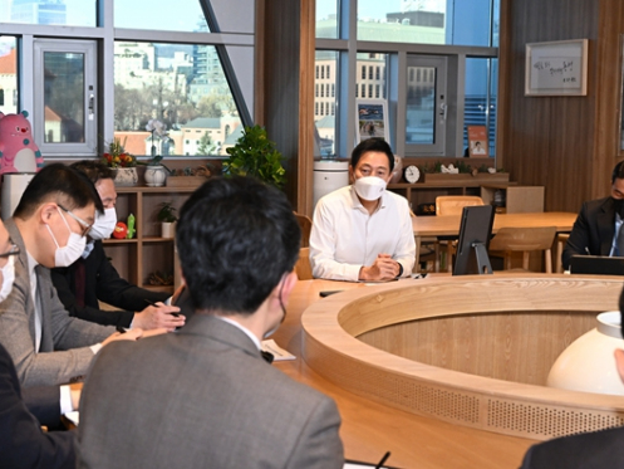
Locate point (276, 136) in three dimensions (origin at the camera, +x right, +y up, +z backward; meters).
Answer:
(-0.32, 0.90, -8.47)

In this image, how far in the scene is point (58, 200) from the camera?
9.80ft

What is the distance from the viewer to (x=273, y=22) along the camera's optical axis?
333 inches

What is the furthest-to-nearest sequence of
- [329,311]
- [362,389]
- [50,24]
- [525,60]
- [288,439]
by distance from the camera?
[525,60]
[50,24]
[329,311]
[362,389]
[288,439]

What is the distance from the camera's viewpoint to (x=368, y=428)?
91.3 inches

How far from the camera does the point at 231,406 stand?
1.45 metres

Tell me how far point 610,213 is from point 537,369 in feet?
6.27

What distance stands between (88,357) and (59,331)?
516 mm

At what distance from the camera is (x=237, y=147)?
7.94 metres

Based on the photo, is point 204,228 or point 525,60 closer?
point 204,228

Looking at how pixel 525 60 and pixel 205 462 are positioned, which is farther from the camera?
pixel 525 60

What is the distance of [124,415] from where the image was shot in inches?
60.6

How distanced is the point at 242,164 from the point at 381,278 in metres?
3.64

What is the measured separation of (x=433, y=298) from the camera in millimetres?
3811

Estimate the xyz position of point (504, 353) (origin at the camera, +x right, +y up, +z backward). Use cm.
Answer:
(84, -52, -403)

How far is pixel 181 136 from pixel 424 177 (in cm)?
242

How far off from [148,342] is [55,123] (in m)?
6.76

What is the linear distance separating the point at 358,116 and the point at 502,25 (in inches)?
72.4

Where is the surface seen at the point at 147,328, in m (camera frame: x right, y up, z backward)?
(-0.58, -0.33, -3.23)

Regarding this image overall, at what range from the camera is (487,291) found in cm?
393

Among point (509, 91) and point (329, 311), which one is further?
point (509, 91)

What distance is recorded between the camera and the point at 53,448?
7.06ft

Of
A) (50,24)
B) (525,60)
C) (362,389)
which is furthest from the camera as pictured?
(525,60)
